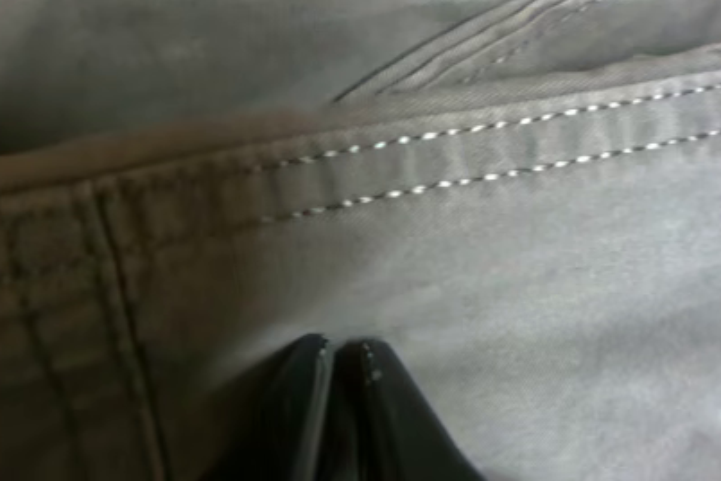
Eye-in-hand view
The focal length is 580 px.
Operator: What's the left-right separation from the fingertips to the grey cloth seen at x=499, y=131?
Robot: 3.1cm to the right
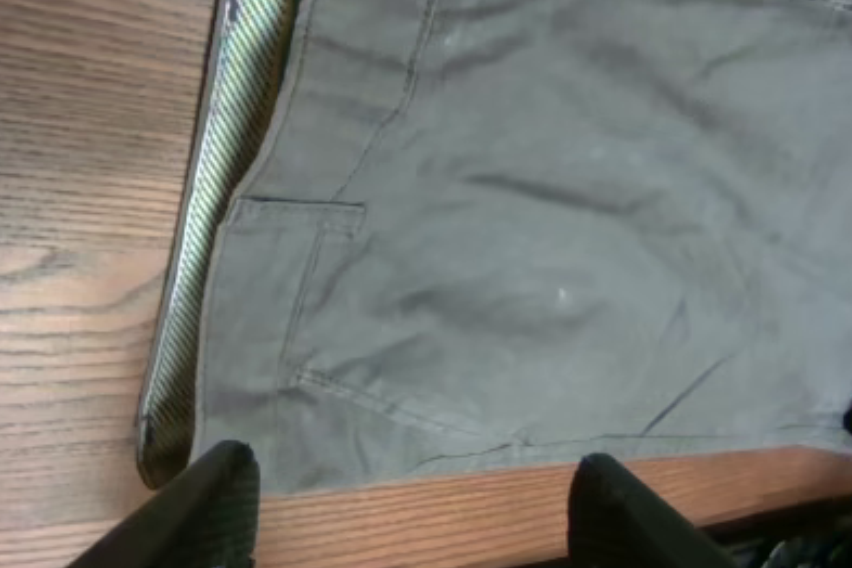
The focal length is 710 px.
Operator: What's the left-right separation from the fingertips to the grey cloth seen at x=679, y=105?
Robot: 11.3cm to the right
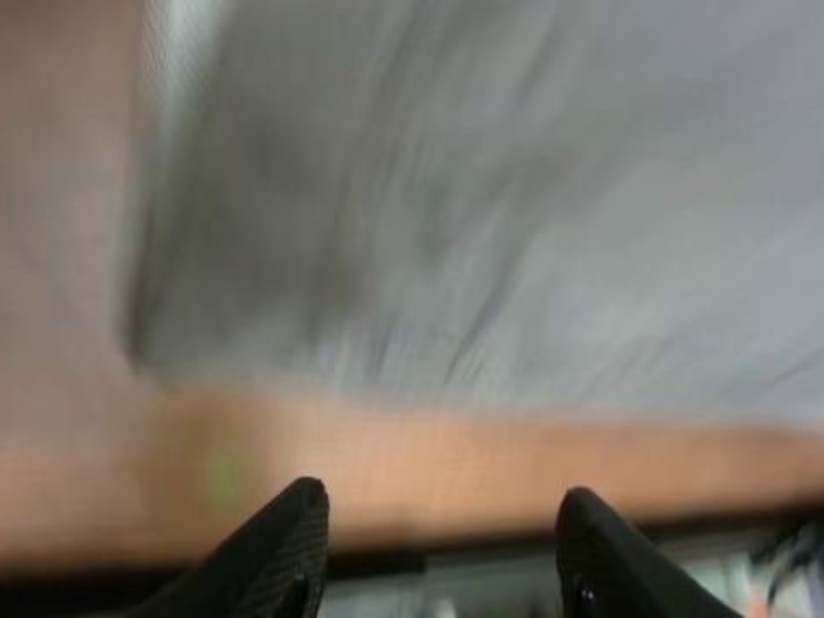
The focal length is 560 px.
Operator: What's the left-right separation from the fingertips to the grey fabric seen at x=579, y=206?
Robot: 4.5cm to the right
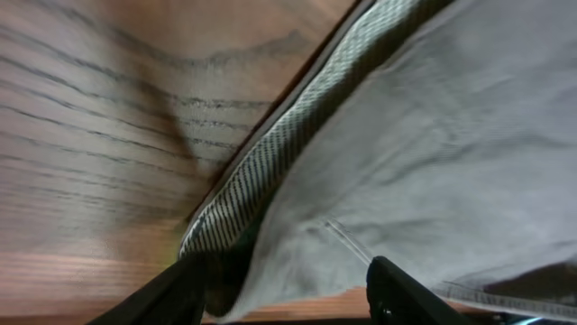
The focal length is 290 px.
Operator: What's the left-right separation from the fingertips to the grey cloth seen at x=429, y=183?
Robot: 5.7cm to the right
